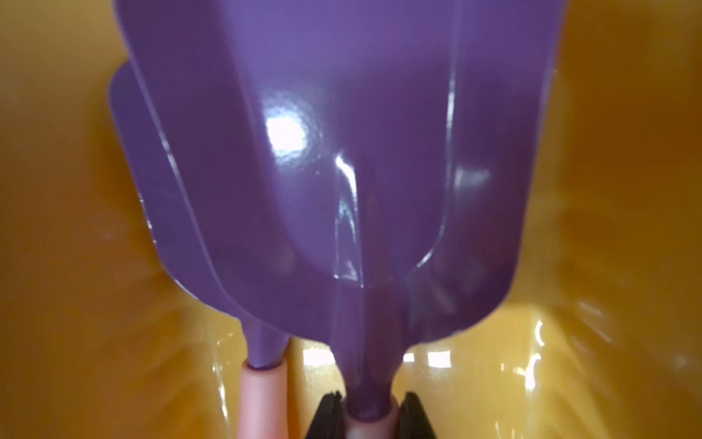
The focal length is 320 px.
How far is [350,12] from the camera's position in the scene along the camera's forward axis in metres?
0.06

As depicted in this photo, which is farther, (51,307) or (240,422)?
(240,422)

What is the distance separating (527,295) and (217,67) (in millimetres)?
113

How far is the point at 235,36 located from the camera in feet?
0.21

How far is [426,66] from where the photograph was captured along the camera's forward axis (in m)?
0.06

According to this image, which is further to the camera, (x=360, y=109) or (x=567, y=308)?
(x=567, y=308)

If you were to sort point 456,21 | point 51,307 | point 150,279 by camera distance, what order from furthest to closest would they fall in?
point 150,279 > point 51,307 > point 456,21

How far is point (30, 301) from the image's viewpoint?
0.08m

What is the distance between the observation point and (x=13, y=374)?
0.08 meters

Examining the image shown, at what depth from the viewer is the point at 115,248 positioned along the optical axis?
0.10 metres

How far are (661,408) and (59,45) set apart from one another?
159mm

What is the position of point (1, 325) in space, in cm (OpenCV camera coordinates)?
(-8.1, 2.3, 7.8)

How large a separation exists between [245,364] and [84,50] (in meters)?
0.10

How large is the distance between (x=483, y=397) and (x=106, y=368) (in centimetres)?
12.9

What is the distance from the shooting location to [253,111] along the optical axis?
6.9 cm

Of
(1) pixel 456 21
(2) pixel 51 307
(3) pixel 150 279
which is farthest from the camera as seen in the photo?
(3) pixel 150 279

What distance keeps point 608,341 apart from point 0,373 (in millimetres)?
154

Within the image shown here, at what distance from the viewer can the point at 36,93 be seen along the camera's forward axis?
8.1 cm

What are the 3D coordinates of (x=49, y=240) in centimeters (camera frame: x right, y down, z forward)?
(-7.8, 0.5, 8.8)

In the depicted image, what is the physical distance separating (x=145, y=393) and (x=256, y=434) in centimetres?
4.0

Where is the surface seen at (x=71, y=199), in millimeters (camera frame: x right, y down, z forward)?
(-76, -5, 93)

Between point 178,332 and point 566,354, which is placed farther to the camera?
point 178,332

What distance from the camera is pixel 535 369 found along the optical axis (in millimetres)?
114
